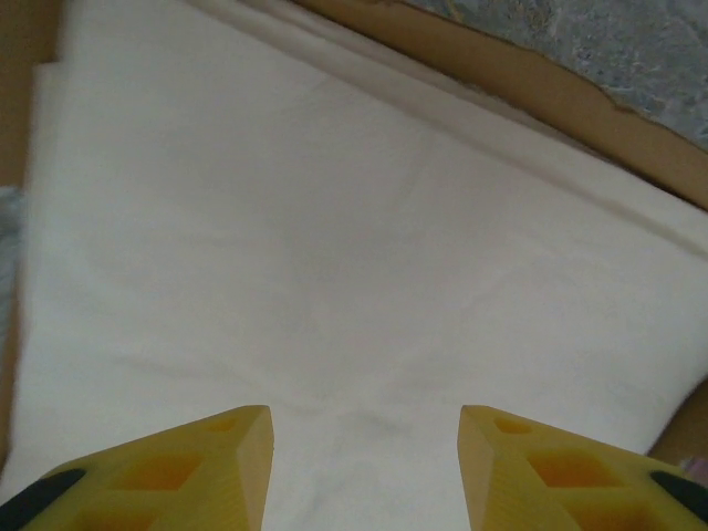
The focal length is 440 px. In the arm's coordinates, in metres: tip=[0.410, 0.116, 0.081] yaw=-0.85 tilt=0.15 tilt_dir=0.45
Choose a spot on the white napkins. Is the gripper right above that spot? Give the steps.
White napkins: pixel (331, 222)
Spot straight below the gripper: (359, 344)
Gap right in the picture ≈ -0.007 m
Gap up in the picture ≈ 0.037 m
Picture right, in the arm's axes = (cos(yaw), sin(yaw)) = (cos(-0.85), sin(-0.85)) = (0.660, -0.751)
Picture up, in the arm's axes = (-sin(yaw), cos(yaw)) = (0.751, 0.660)
Move = gap right × picture right + gap up × picture up = -0.007 × (0.660, -0.751) + 0.037 × (0.751, 0.660) = (0.023, 0.030) m
Target = tip + move = (0.410, 0.116) + (0.023, 0.030) = (0.433, 0.146) m
Distance to move = √(0.023² + 0.030²) = 0.038 m
Lined up (within 0.02 m)? 0.038 ≥ 0.02, so no
